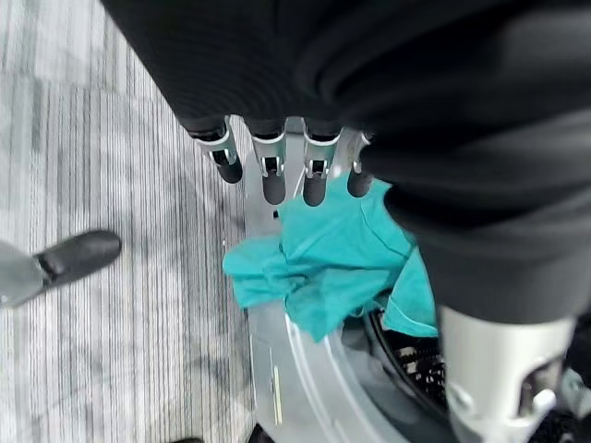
The distance between the lens and point column 218, row 213 is fifty-nine centimetres.
The distance between the lens and point column 200, row 292 is fifty-six centimetres.
The distance between the lens and point column 363, row 254 is thirty-three centimetres.
The distance between the lens and point column 527, row 321 is six centimetres.
The distance between the lens and point column 151, row 220 is fifty-three centimetres.
